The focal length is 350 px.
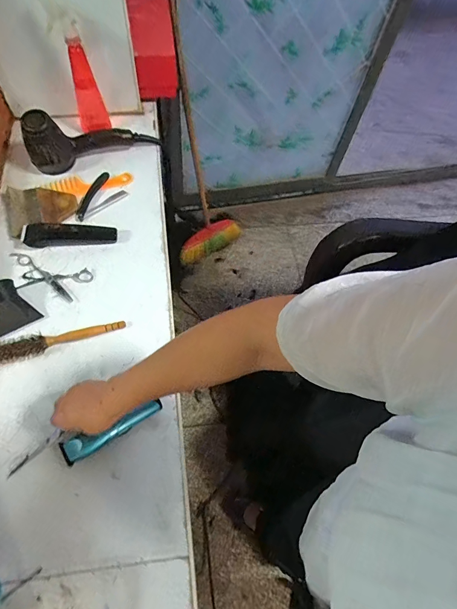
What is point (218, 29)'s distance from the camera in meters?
1.17

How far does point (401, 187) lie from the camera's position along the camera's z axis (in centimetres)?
193.6

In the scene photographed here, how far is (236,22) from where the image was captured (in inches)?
45.38

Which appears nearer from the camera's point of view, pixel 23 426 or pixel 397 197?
pixel 23 426

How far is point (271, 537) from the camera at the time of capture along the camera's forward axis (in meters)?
1.04

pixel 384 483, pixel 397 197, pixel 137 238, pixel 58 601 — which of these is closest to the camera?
pixel 384 483

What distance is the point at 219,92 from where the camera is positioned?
1342mm

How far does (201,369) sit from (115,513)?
0.28 metres

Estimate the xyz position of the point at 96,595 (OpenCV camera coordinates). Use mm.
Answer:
(-165, 363, 416)

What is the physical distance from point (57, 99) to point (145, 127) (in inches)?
8.56

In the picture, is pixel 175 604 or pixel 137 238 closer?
pixel 175 604

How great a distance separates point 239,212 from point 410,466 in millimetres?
1655

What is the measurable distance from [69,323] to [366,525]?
0.53 meters

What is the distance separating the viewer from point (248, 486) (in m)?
1.12

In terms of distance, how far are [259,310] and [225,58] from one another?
126.3cm

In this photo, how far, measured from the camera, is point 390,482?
225 mm

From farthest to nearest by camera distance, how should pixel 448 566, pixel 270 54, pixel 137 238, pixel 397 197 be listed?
pixel 397 197 > pixel 270 54 > pixel 137 238 > pixel 448 566

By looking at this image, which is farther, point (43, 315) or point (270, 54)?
point (270, 54)

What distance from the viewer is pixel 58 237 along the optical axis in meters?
0.66

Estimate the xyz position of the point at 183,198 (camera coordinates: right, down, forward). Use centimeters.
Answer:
(-21.9, -50.5, 170.5)

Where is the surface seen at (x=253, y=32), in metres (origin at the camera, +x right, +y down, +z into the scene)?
(0.078, -0.880, 1.195)

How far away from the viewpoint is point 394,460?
22.9 centimetres

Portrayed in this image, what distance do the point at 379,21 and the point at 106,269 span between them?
1.41 metres
